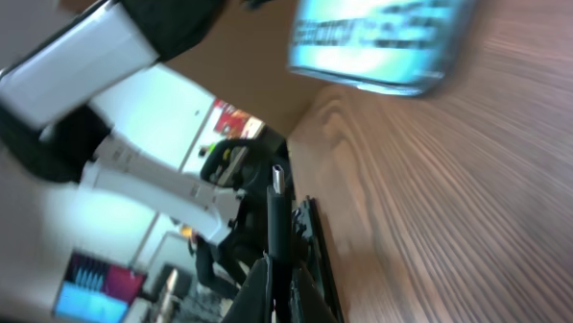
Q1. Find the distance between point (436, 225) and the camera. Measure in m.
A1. roughly 0.334 m

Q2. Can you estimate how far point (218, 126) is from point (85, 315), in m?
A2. roughly 1.480 m

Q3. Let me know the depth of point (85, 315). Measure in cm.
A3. roughly 145.9 cm

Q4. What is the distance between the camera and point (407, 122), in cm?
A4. roughly 46.2 cm

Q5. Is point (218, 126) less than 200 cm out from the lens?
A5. no

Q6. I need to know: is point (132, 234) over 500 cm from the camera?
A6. no

